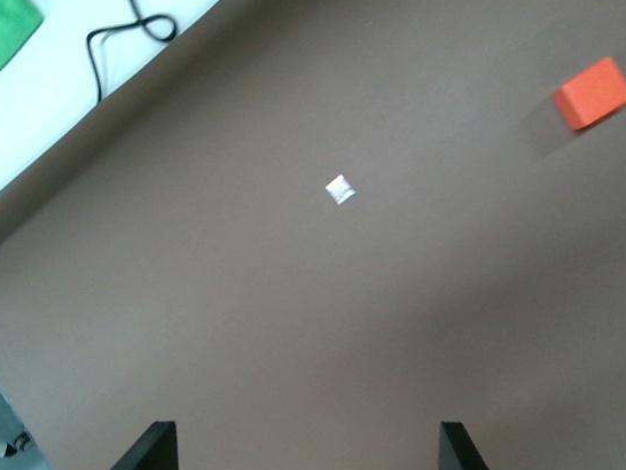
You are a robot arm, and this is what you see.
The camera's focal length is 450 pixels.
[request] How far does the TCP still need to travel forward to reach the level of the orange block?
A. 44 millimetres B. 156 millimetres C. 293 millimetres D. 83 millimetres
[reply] C
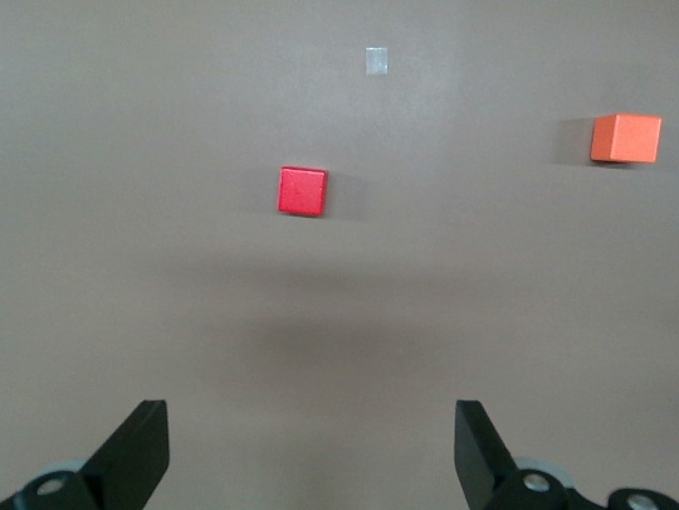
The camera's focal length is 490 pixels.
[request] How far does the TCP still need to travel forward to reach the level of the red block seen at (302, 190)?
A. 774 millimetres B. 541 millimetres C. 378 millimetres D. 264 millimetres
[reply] C
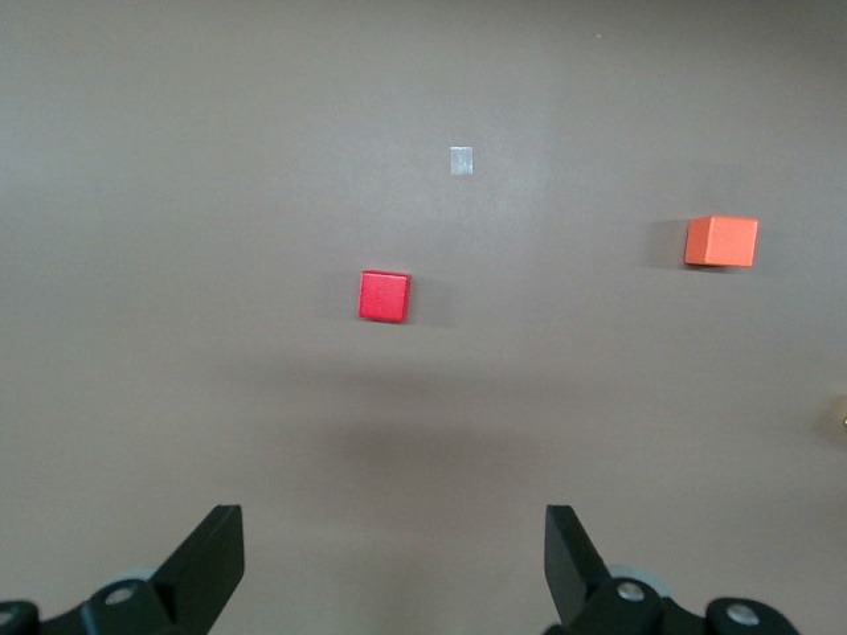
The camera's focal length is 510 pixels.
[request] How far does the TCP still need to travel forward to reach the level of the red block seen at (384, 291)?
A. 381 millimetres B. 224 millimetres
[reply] A
